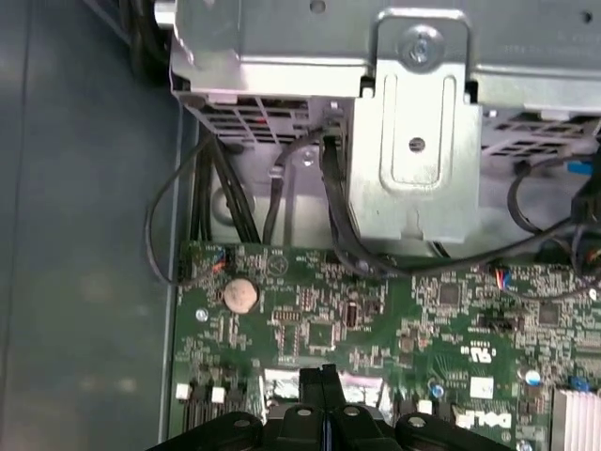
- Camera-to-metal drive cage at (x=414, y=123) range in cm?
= 14.0
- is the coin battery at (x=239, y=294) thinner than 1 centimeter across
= No.
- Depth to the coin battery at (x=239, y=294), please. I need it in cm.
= 21.9
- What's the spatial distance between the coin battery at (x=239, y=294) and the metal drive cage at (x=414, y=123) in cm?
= 13.6
